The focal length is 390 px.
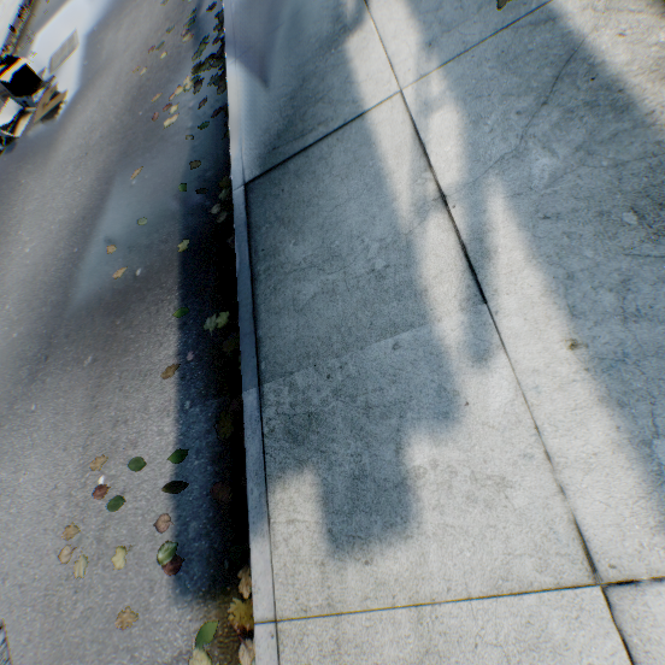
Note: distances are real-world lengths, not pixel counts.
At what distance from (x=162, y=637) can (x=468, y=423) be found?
2156mm

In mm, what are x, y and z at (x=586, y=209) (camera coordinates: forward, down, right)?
(1810, -569, 1178)

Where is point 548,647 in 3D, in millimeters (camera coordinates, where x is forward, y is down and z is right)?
(1265, 1084, 743)

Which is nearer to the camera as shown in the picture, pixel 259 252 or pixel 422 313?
pixel 422 313

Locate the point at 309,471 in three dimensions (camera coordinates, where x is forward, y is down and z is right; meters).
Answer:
(1.93, 0.71, -0.12)

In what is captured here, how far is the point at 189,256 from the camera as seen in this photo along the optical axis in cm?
351

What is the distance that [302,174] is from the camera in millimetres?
2879

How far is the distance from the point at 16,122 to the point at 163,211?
6.50m

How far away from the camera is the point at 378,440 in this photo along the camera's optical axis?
183 cm

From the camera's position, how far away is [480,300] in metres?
1.87

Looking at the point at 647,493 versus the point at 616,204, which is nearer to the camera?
the point at 647,493

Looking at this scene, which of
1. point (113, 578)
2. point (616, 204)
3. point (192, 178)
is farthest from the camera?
point (192, 178)

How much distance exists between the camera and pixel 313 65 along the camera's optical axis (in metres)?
3.37

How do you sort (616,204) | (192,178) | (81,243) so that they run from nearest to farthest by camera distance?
1. (616,204)
2. (192,178)
3. (81,243)

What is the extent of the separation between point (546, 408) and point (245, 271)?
206 cm

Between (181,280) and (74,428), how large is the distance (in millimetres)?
1581

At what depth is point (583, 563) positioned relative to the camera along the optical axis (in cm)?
131

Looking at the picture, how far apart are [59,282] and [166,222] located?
5.57ft

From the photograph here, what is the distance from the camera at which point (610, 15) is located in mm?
2173

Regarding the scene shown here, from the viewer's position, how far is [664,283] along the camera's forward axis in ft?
5.06

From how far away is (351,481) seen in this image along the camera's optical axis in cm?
181

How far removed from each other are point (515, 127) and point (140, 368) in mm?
3154

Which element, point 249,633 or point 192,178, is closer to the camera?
point 249,633
